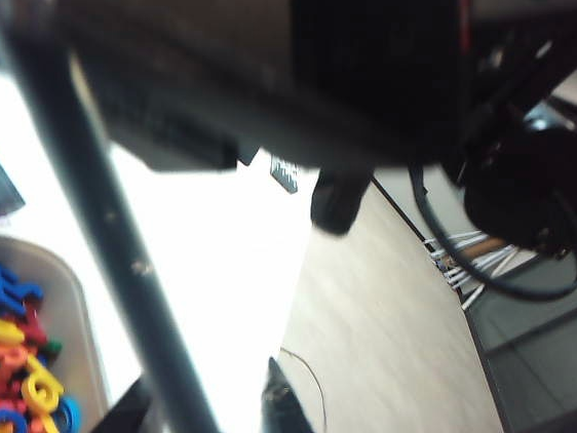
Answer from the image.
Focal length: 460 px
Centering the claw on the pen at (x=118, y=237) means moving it 1 centimeter left and 4 centimeters up.
